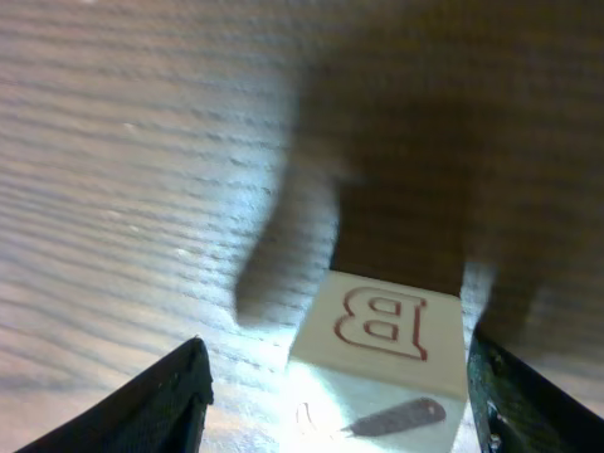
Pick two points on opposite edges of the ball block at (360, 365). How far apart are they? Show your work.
Actual size ≈ 3.0 cm
Edges: (290, 360), (464, 373)
Size in the image = √((464 − 290)² + (373 − 360)²) = 174 px
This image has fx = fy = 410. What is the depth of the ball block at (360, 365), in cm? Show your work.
Distance from the camera = focal length × actual size / size in the image = 410 × 3.0 / 174 = 7.1 cm
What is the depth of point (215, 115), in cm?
8.5
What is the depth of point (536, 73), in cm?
6.9
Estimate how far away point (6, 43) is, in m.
0.09
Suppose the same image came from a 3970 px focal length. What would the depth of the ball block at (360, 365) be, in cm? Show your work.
Distance from the camera = focal length × actual size / size in the image = 3970 × 3.0 / 174 = 68.4 cm
